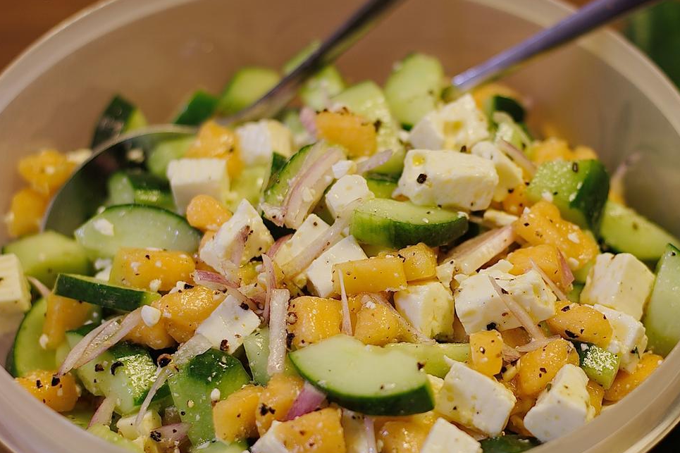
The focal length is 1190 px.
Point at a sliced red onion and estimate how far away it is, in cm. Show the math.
Pixel: (277, 330)
Edge pixels: (275, 374), (281, 288)
Span in pixels = √((281 - 275)² + (374 - 288)²) = 86 px
Real span ≈ 2.3 cm
Depth = focal length × real span / span in pixels = 1190 × 2.3 / 86 = 31.8 cm
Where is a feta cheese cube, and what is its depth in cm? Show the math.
Pixel: (492, 304)
Edge pixels: (455, 304), (554, 294)
Span in pixels = √((554 - 455)² + (304 - 294)²) = 100 px
Real span ≈ 2.7 cm
Depth = focal length × real span / span in pixels = 1190 × 2.7 / 100 = 32.1 cm
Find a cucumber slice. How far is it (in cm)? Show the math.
Pixel: (365, 377)
Edge pixels: (290, 354), (433, 397)
Span in pixels = √((433 - 290)² + (397 - 354)²) = 149 px
Real span ≈ 3.8 cm
Depth = focal length × real span / span in pixels = 1190 × 3.8 / 149 = 30.3 cm
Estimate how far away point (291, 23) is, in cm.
43.7
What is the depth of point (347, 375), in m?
0.305
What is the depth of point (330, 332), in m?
0.322
